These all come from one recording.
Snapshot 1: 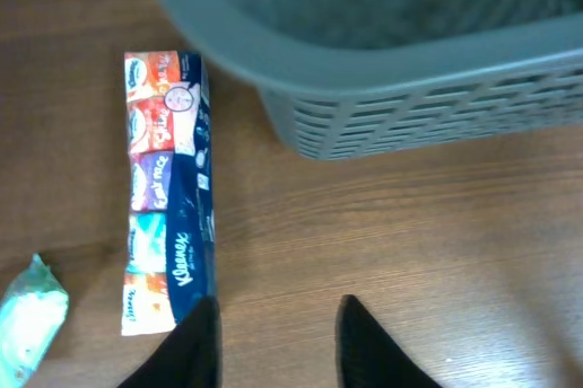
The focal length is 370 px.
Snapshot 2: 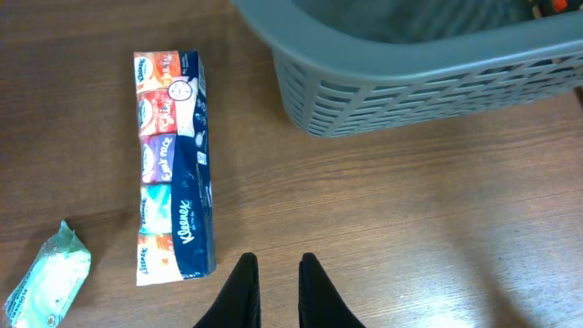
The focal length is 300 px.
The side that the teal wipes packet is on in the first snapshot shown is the left.
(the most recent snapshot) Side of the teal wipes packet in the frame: left.
